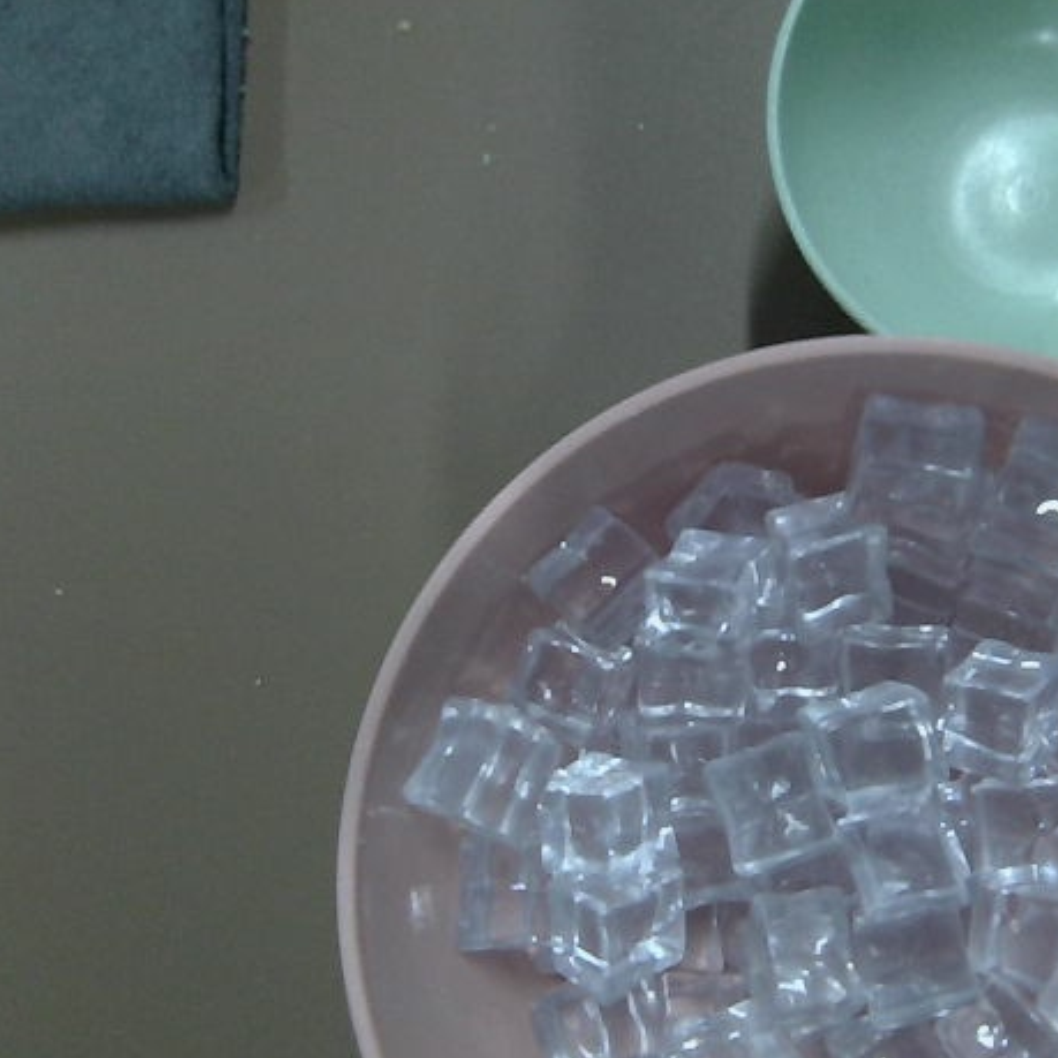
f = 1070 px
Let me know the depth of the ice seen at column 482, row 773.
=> 23.0 centimeters
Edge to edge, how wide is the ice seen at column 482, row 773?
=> 2.6 centimeters
